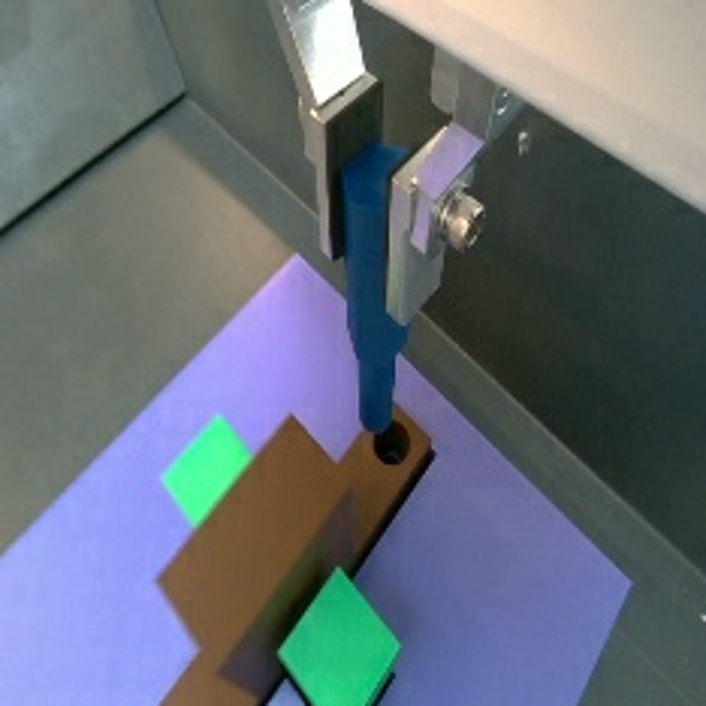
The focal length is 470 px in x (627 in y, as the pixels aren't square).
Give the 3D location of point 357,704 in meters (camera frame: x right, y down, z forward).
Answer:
(0.002, 0.087, 0.153)

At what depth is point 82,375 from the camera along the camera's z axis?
0.333m

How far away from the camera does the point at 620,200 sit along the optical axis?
23.2cm

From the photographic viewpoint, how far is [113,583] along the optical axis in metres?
0.222

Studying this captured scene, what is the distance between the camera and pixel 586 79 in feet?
0.216

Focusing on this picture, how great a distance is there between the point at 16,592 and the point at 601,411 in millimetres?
321

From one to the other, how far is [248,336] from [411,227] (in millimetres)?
180

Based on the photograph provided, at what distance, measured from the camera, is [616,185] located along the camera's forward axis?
9.04 inches

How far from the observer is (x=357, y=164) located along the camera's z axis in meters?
0.140

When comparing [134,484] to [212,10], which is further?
[212,10]

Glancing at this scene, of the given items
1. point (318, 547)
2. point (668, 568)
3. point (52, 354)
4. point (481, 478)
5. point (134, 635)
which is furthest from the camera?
point (52, 354)

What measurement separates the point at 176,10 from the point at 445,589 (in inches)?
16.63

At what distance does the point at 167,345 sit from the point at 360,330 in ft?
0.737

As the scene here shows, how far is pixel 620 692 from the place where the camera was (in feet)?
0.816

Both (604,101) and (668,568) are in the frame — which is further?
(668,568)

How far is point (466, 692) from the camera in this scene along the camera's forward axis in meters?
0.202

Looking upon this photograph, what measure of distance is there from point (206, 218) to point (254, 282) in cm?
6.9

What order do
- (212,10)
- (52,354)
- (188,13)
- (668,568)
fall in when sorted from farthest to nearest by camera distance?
(188,13)
(212,10)
(52,354)
(668,568)

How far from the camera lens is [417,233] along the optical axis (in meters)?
0.118

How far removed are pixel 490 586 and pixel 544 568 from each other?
0.091 feet

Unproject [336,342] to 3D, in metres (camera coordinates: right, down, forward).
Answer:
(-0.010, -0.005, 0.278)

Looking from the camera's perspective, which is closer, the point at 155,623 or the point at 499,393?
the point at 155,623

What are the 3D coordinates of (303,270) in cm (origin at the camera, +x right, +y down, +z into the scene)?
(-3.2, -4.0, 30.1)
